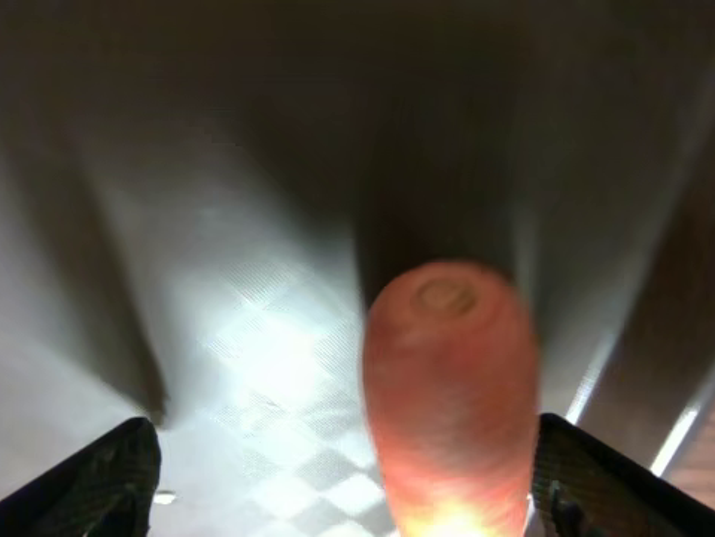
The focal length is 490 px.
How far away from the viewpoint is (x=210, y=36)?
0.222ft

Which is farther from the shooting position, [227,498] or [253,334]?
[227,498]

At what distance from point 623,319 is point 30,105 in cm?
11.3

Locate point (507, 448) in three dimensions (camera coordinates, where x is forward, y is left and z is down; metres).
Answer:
(0.080, -0.024, 0.029)

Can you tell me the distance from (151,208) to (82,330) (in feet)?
0.095

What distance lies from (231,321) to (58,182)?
0.037 m

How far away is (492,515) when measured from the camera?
8.4 centimetres

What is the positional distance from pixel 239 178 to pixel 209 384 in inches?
1.73

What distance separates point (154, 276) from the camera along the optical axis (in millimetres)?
84

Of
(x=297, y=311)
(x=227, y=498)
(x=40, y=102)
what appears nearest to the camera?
(x=40, y=102)

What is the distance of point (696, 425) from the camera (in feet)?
0.407

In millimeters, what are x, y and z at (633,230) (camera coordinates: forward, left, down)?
(91, -51, -7)

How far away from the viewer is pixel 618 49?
0.075m

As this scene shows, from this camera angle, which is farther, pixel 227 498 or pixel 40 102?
pixel 227 498

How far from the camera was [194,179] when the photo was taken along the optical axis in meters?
0.077

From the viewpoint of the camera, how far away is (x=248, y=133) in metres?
0.075

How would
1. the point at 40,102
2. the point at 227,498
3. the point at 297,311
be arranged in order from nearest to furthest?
1. the point at 40,102
2. the point at 297,311
3. the point at 227,498

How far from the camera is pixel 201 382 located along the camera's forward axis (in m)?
0.097

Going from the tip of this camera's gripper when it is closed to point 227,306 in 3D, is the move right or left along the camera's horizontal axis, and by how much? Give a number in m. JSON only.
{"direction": "left", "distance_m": 0.020}

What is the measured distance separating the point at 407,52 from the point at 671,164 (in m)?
0.051

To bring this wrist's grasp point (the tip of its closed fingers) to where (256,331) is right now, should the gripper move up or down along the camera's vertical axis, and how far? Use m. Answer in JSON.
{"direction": "up", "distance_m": 0.022}

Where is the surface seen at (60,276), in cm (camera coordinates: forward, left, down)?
(8.2, 5.2, 0.1)

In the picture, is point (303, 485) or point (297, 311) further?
point (303, 485)

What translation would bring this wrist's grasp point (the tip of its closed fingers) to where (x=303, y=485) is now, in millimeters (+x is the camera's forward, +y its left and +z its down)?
(19, 9, 18)

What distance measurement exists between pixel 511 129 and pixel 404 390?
45 millimetres

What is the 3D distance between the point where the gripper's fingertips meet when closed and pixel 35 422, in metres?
0.063

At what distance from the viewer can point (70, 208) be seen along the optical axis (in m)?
0.077
